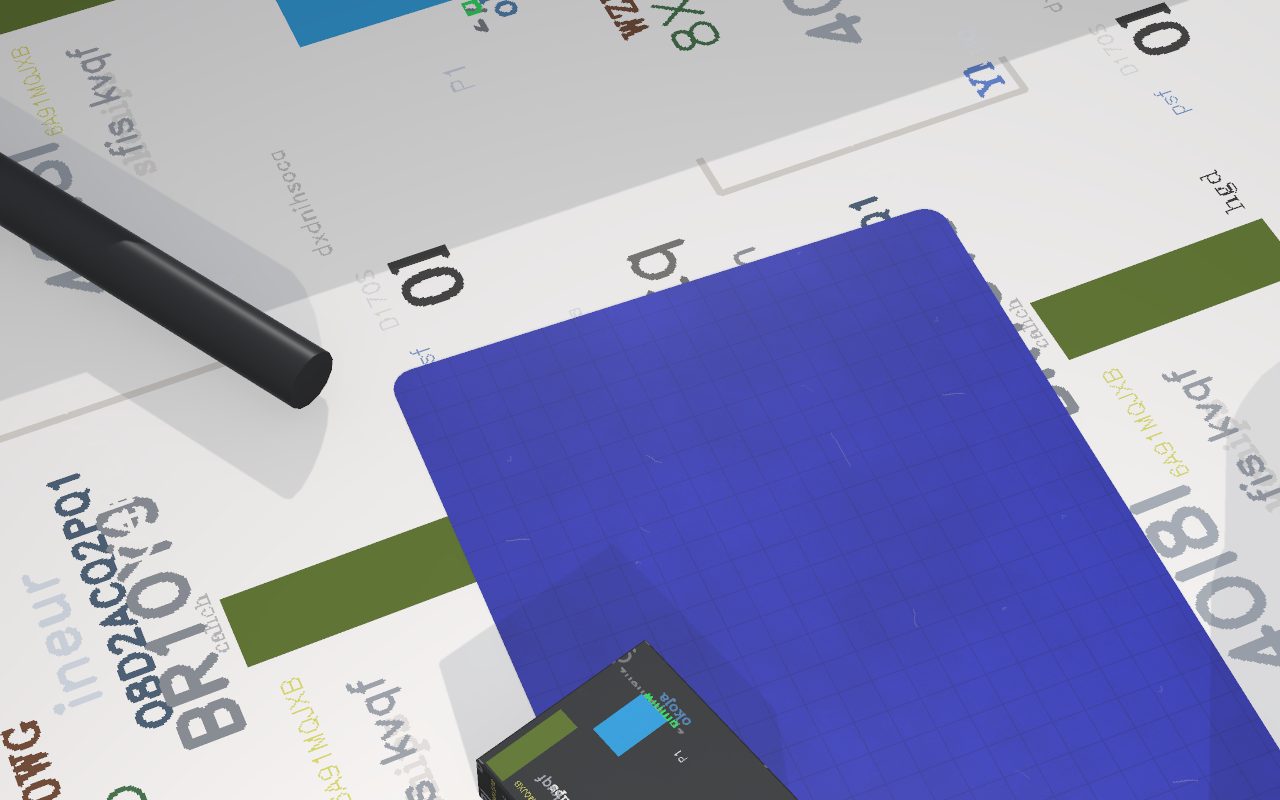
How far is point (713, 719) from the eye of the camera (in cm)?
85.5

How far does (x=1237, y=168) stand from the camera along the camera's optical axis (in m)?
1.042

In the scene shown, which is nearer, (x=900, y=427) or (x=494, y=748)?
(x=494, y=748)

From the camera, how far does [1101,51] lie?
1080 mm

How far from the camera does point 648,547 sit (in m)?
0.928

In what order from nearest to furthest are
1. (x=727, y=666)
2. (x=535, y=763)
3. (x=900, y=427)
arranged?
(x=535, y=763)
(x=727, y=666)
(x=900, y=427)

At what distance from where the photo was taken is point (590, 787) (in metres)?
0.840

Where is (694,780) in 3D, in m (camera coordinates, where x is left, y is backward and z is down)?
(-0.018, -0.842, 0.127)

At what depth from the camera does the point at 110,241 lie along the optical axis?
978 millimetres

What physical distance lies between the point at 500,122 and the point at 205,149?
0.400 ft

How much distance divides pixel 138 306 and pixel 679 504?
0.224 m

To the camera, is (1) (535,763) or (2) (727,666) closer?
(1) (535,763)

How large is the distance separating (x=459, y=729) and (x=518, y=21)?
13.55 inches

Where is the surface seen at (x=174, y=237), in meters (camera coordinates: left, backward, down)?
(0.187, -1.013, -0.065)

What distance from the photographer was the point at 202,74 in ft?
3.495

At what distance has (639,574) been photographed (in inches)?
36.28

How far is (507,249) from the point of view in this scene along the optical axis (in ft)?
3.318

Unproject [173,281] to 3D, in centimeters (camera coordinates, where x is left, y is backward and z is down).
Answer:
(17.9, -96.7, -4.5)

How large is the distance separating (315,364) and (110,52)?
0.207 metres

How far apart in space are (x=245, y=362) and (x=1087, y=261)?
1.102ft

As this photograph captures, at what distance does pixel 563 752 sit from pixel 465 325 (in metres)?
0.209

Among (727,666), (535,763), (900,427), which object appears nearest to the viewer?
(535,763)
